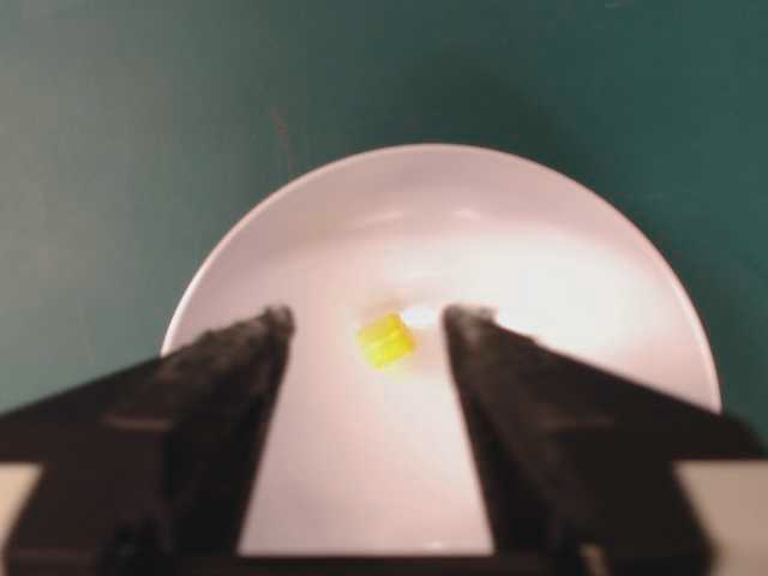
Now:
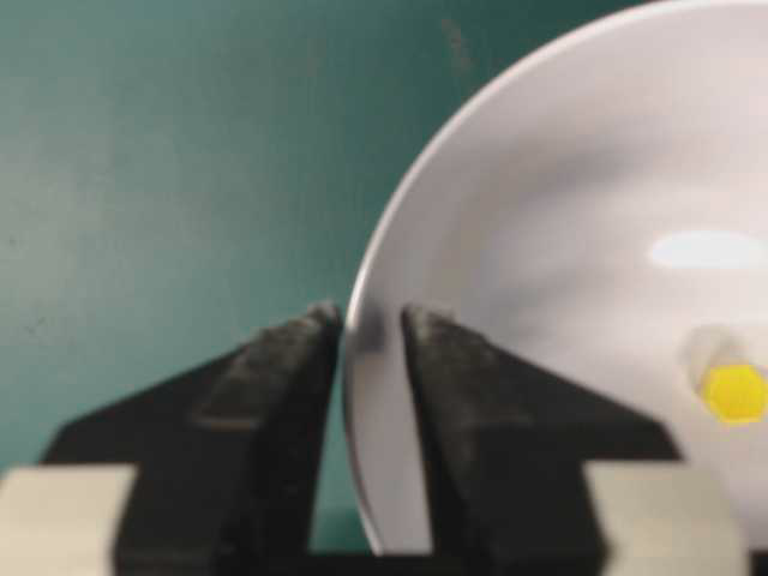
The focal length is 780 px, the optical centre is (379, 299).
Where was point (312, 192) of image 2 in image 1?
[149, 247]
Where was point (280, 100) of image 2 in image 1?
[125, 169]
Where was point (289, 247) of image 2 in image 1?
[128, 292]
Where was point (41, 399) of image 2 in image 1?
out of view
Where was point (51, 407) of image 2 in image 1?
out of view
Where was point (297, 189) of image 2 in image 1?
[136, 244]
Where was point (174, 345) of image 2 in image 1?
[25, 368]
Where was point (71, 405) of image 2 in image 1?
out of view
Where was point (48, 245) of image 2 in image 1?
out of view
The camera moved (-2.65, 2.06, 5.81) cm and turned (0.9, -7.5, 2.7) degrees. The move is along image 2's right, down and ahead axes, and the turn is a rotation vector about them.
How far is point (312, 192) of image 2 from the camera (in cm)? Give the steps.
Same point in image 1: (149, 247)
Lens distortion: small
With the camera's turn undone = (149, 247) rotated by (-0.9, 7.5, -2.7) degrees = (255, 269)
Parallax in y = 269 - 192 = 77 px
Pixels from centre = 269 - 299 = -30 px
Depth = (focal length * move down - pixels from centre * move ahead) / parallax = (780 * 2.06 - (-30) * 5.81) / 77 = (1606.8 - (-174.3)) / 77 = 1781.1 / 77 = 23.1 cm
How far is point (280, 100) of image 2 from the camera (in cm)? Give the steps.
Same point in image 1: (125, 169)
Lens distortion: small
With the camera's turn undone = (125, 169) rotated by (-0.9, 7.5, -2.7) degrees = (229, 195)
Parallax in y = 195 - 100 = 95 px
Pixels from centre = 195 - 299 = -104 px
Depth = (focal length * move down - pixels from centre * move ahead) / parallax = (780 * 2.06 - (-104) * 5.81) / 95 = (1606.8 - (-604.24)) / 95 = 2211.04 / 95 = 23.3 cm
